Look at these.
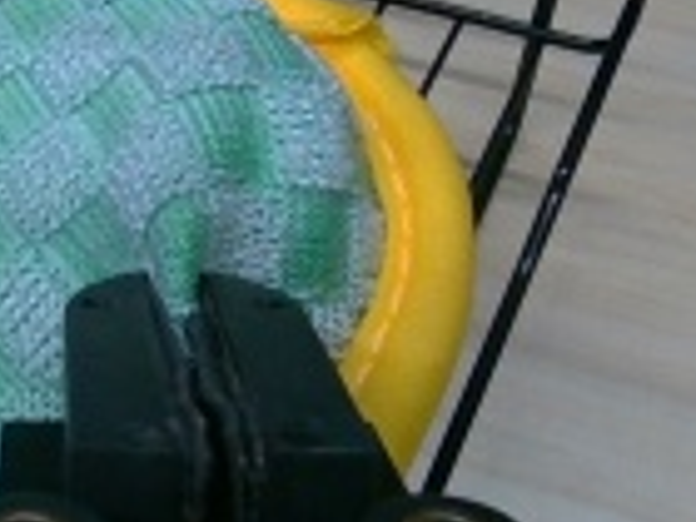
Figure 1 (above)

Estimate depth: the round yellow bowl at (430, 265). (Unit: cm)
14.2 cm

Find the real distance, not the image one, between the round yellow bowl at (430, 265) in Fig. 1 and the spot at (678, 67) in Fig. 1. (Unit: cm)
17.5 cm

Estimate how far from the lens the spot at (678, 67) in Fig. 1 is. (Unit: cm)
29.5 cm

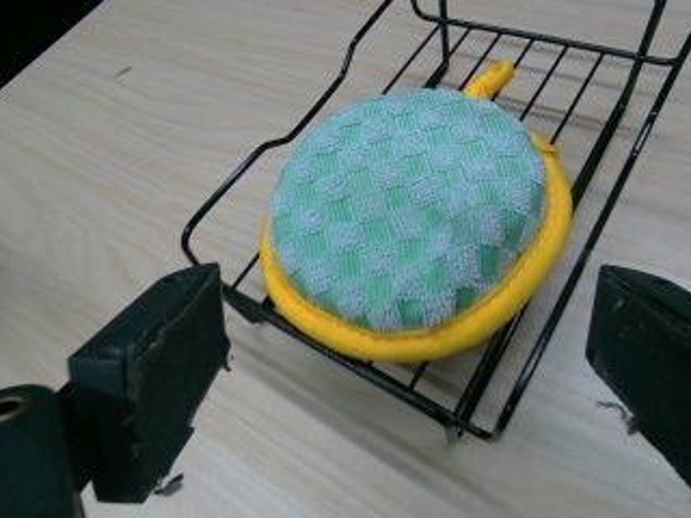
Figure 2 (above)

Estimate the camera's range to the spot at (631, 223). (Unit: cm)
21.0 cm

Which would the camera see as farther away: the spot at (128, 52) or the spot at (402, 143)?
The spot at (128, 52)

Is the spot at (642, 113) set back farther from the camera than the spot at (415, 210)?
Yes

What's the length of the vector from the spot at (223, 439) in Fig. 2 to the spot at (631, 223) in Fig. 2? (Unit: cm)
20.8 cm

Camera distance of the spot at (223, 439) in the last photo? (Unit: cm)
20.6 cm

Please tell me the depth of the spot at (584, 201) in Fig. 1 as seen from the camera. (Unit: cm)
26.8 cm

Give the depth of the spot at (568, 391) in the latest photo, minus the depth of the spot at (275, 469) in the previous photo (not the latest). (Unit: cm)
10.4 cm

